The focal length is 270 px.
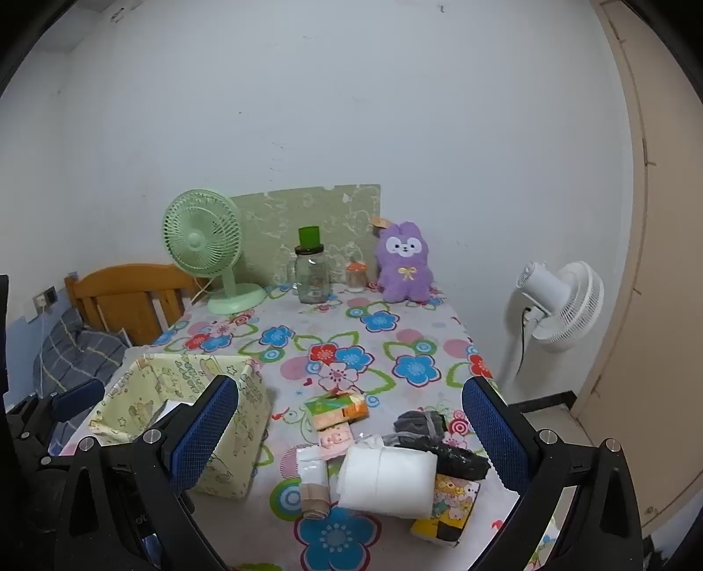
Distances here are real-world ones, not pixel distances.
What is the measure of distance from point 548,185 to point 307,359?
881 mm

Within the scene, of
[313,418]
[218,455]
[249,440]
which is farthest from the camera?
[313,418]

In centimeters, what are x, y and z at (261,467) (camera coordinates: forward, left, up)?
(27.1, 10.6, -20.1)

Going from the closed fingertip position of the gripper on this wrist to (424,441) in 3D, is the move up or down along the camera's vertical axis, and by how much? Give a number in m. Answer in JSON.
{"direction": "down", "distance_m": 0.112}

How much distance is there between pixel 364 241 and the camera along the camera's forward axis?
0.759m

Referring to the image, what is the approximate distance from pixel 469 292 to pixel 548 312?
0.270 metres

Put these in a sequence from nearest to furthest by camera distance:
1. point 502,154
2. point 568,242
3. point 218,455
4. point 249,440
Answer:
point 218,455, point 249,440, point 502,154, point 568,242

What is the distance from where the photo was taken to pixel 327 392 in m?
0.394

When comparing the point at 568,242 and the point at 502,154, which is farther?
the point at 568,242

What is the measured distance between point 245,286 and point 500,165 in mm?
845

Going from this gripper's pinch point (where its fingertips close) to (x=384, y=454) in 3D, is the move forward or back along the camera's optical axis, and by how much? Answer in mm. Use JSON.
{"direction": "forward", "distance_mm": 100}

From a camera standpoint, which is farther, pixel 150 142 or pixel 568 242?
pixel 568 242

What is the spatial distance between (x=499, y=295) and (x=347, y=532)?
2.720 ft

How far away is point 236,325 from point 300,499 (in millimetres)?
452

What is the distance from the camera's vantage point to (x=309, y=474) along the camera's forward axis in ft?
0.814

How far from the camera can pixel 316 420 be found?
0.996ft

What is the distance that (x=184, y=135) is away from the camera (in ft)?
2.018

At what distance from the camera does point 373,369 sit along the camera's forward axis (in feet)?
1.439

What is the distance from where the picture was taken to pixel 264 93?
573mm

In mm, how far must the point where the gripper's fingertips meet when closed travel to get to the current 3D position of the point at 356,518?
203

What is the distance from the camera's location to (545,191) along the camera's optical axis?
65.0 cm

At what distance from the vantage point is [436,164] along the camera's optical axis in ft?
2.145

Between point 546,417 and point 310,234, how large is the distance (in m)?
1.388

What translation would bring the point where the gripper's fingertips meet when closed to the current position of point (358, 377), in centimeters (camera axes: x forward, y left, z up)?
(29.4, -1.4, -8.5)

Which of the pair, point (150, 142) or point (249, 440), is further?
point (150, 142)

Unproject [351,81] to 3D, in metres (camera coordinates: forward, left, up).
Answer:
(0.560, -0.007, 0.599)

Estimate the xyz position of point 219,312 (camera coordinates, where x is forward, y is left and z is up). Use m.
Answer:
(0.661, 0.344, -0.029)
